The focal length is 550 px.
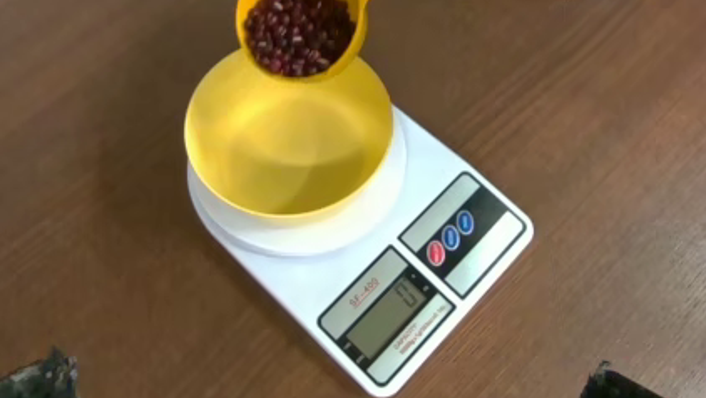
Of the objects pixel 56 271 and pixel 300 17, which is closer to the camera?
pixel 300 17

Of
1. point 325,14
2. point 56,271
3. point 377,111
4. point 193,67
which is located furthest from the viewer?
point 193,67

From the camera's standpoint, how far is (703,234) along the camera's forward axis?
373 millimetres

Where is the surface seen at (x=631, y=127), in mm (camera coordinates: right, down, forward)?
(206, -53, 407)

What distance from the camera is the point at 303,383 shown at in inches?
13.00

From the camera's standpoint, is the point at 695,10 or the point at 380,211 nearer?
the point at 380,211

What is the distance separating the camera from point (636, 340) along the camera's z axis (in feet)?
1.126

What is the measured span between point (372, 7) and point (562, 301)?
0.276 metres

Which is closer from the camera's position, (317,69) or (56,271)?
(317,69)

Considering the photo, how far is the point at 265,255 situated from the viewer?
33.9 cm

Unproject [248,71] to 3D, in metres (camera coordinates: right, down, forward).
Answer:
(-0.065, -0.080, 0.337)

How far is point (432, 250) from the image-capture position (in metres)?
0.346

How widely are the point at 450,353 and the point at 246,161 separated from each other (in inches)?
6.94

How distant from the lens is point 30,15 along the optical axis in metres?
0.453

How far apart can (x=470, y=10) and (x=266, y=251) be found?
26.9 cm

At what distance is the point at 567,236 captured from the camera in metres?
0.371

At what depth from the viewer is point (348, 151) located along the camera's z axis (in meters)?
0.349

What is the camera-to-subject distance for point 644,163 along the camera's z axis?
39.5 centimetres

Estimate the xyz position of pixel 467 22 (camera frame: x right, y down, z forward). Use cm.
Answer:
(9.3, -14.5, 44.8)

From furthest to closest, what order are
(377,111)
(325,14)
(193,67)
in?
(193,67) → (377,111) → (325,14)

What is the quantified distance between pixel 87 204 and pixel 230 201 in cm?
15.3

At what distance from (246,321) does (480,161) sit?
198mm

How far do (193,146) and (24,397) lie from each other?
0.239 metres
